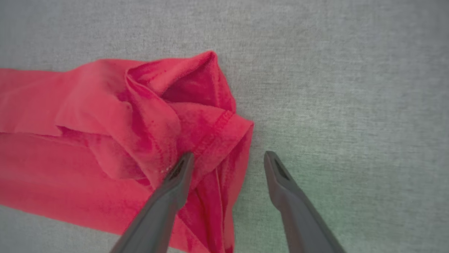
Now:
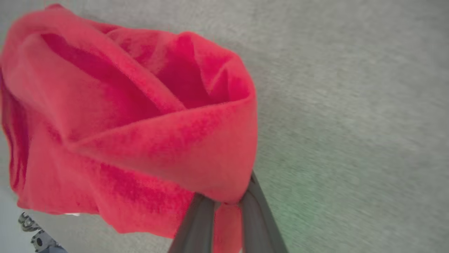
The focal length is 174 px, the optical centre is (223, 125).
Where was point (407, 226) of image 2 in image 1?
[320, 78]
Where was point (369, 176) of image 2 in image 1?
[262, 50]
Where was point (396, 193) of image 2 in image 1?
[294, 53]
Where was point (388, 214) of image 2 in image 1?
[296, 75]
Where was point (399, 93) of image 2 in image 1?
out of view
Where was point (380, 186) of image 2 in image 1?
[276, 54]
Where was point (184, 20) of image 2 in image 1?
[83, 8]
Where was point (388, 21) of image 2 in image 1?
out of view
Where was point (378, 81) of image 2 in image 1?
out of view
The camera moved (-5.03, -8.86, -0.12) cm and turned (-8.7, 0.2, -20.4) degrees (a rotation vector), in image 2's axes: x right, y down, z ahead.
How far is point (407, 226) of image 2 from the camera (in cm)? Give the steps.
Match in image 1: (320, 78)
Lens distortion: too large to triangulate
Depth ≈ 10.6 cm
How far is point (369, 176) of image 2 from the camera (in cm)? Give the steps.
Match in image 1: (262, 50)
Lens distortion: too large to triangulate
Depth ≈ 11.1 cm
